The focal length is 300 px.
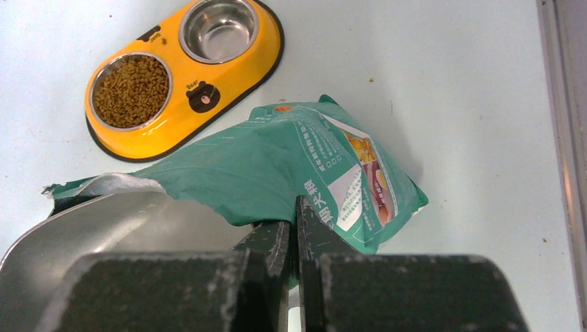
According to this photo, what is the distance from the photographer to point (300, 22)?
532mm

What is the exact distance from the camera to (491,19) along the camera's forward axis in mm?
506

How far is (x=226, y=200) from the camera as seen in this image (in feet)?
0.390

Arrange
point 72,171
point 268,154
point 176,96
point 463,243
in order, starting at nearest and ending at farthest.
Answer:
point 268,154 < point 463,243 < point 176,96 < point 72,171

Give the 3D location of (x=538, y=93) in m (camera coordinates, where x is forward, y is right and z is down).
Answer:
(0.469, 0.387, -0.117)

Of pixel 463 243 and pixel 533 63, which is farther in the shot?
pixel 533 63

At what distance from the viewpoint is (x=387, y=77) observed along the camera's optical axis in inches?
19.49

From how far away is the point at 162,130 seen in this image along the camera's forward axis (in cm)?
46.9

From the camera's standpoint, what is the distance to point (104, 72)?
0.490m

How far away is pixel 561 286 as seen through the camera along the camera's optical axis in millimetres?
403

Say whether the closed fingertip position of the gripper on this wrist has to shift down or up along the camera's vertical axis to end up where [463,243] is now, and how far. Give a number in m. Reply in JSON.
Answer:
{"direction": "down", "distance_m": 0.093}

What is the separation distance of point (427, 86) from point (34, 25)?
0.746m

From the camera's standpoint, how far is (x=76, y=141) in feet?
1.674

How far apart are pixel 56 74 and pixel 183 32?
0.876 feet

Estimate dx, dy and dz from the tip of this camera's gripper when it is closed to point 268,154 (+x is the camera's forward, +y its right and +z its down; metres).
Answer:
(0.008, -0.014, -0.024)

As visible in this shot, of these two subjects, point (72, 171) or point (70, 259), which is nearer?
point (70, 259)

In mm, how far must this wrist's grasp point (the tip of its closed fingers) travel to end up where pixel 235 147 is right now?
41

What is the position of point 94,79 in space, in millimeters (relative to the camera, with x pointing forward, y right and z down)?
(485, -332, -145)

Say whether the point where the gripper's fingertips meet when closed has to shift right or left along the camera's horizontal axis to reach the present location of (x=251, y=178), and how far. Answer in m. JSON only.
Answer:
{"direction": "left", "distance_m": 0.020}

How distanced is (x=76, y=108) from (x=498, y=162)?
27.99 inches

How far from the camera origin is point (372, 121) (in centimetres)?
48.0

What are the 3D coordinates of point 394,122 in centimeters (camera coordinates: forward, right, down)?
(47.6, 15.7, -7.2)

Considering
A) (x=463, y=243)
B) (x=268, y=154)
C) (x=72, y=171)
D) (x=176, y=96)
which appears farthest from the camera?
(x=72, y=171)

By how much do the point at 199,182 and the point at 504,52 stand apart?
56.7cm

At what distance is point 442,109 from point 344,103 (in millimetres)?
157

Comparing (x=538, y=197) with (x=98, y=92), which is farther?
(x=98, y=92)

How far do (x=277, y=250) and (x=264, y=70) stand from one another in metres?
0.464
